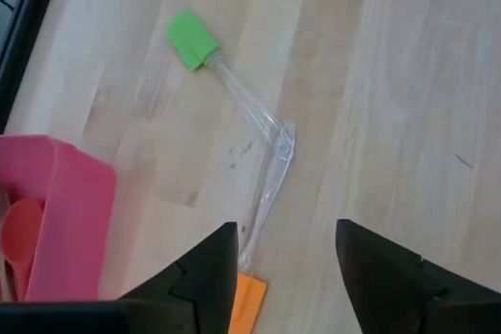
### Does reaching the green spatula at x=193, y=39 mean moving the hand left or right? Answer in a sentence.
To bring the tool in line with the green spatula at x=193, y=39, nudge it left.

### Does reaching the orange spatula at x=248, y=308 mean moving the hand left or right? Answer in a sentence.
To bring the tool in line with the orange spatula at x=248, y=308, nudge it left.

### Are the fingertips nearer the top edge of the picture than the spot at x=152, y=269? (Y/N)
Y.

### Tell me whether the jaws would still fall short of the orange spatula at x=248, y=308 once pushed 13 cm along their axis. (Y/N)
N

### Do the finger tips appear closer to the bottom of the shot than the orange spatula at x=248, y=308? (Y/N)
N.

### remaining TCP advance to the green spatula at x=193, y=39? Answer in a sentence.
To be level with the green spatula at x=193, y=39, the gripper must still advance 20.8 cm.

